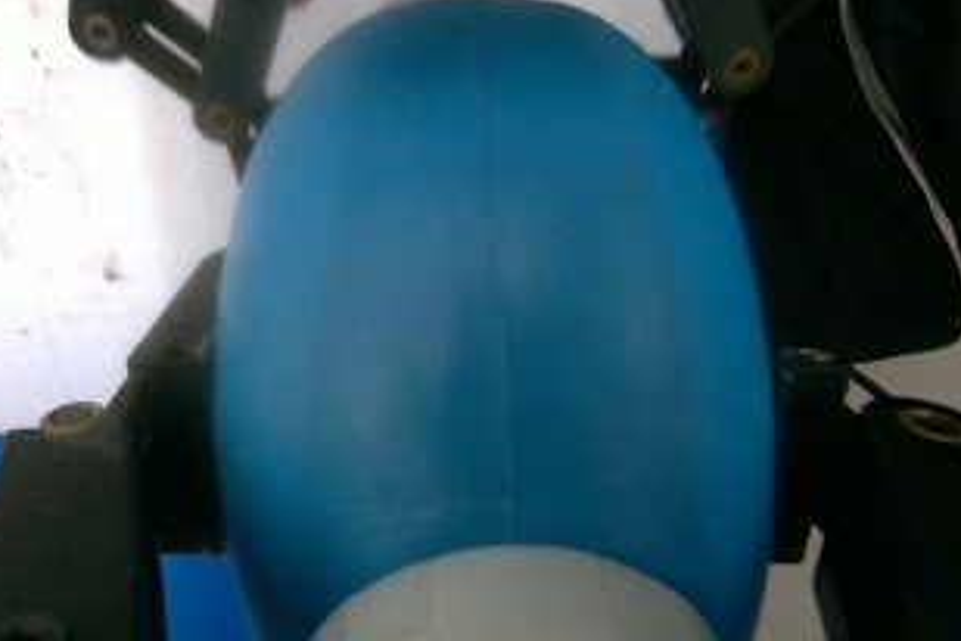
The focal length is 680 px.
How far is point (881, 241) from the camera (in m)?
0.36
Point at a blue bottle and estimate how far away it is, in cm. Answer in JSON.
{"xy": [492, 315], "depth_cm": 6.6}
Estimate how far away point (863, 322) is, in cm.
37.7
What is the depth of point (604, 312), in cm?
6.6
